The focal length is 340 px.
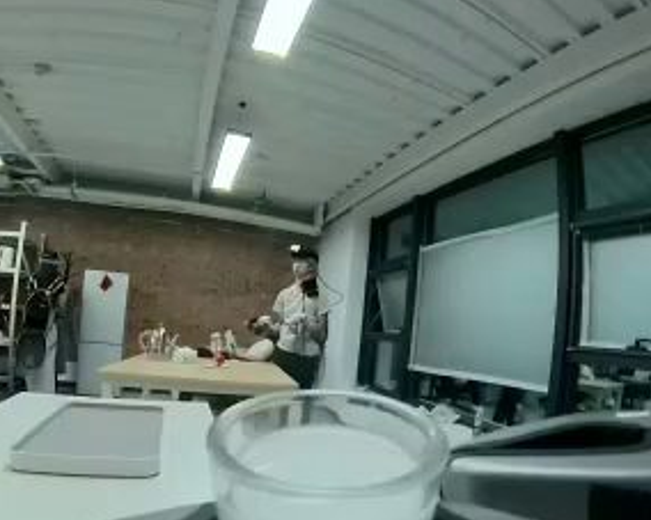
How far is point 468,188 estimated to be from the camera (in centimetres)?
297.1

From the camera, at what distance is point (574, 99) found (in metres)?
1.771

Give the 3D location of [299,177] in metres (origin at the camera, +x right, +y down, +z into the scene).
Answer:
(-0.293, -0.933, 3.946)

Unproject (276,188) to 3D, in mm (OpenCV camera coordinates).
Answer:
(-599, -883, 4304)

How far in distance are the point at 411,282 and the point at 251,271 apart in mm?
2236

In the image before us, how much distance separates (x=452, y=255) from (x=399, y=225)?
3.426 ft

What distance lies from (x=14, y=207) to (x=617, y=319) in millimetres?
5852

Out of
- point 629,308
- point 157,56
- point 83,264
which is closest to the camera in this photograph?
point 629,308

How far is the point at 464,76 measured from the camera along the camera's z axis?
2145mm

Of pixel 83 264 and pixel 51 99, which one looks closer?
pixel 51 99

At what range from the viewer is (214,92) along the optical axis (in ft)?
7.469

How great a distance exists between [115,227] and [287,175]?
7.261 feet

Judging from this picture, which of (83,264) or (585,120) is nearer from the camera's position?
(585,120)

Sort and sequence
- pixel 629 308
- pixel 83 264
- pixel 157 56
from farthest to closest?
1. pixel 83 264
2. pixel 157 56
3. pixel 629 308

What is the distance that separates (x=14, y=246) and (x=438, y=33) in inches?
175.82

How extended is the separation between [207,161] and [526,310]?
10.750ft

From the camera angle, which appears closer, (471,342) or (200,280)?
(471,342)

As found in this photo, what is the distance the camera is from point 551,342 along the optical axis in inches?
76.49

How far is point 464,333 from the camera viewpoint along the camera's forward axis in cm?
265.1

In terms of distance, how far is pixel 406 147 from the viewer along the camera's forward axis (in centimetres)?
309.3

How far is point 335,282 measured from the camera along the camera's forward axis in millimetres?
4316

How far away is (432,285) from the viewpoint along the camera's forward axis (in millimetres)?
3099

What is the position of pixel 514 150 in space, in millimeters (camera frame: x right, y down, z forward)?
(1393, -871, 2441)
